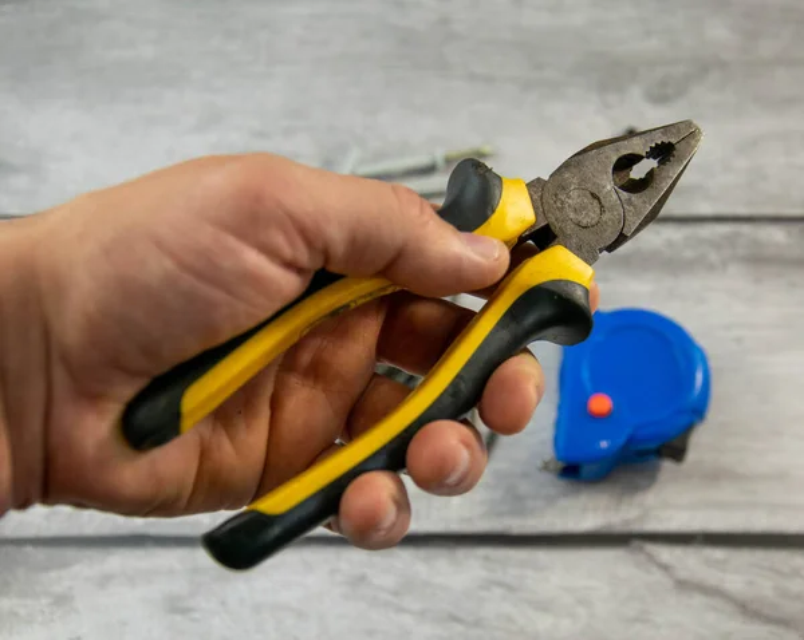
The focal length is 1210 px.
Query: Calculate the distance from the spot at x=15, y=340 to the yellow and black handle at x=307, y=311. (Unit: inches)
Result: 3.3in
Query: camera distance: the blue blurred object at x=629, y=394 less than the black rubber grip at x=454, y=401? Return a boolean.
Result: false
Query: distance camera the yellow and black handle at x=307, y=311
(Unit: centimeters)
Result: 33.6cm
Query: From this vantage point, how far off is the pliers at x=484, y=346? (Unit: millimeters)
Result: 339mm
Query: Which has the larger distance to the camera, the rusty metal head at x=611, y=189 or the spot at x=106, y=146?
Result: the spot at x=106, y=146
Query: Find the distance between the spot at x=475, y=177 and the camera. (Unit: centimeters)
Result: 34.0cm
